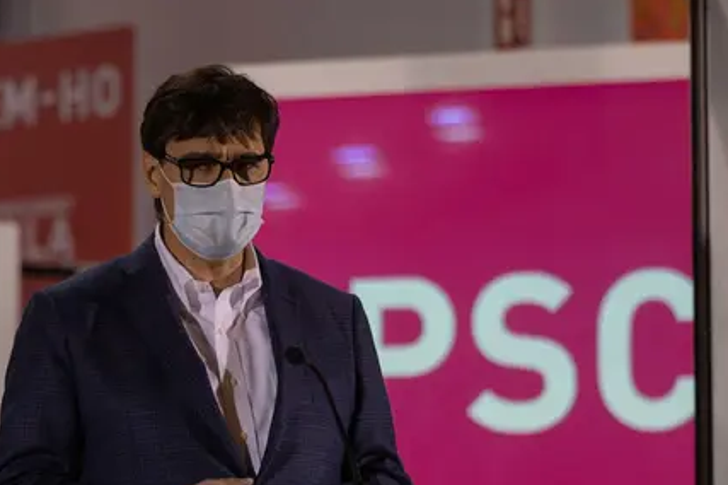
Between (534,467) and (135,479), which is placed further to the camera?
(534,467)

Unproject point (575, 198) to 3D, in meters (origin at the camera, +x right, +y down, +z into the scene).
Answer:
(0.46, -0.09, 9.33)

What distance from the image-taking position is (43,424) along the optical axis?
5136 mm

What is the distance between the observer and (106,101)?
1256 centimetres

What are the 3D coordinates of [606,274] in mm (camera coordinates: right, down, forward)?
(525, 68, 9297)

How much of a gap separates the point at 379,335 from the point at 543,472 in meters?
0.47

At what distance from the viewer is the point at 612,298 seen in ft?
30.4

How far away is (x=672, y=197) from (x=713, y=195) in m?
1.59

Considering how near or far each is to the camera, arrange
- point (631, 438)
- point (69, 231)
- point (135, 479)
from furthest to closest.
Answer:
point (69, 231)
point (631, 438)
point (135, 479)

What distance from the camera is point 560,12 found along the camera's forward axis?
1313 cm

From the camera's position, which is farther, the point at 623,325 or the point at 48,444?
the point at 623,325

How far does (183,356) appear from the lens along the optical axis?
5.19 m

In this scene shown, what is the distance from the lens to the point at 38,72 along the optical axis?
1286cm

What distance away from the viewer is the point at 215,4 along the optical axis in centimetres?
1450

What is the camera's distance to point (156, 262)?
17.6 ft

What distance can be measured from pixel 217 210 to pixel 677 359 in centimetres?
412

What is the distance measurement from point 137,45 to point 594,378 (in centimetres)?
550

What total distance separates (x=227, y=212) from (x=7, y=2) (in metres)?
11.0

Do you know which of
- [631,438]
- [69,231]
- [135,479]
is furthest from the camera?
[69,231]

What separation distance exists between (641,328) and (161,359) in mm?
4133

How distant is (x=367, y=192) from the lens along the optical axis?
31.0ft

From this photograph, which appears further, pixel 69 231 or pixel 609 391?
pixel 69 231

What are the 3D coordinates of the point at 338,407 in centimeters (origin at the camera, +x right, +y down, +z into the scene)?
(-3, 20, 520)
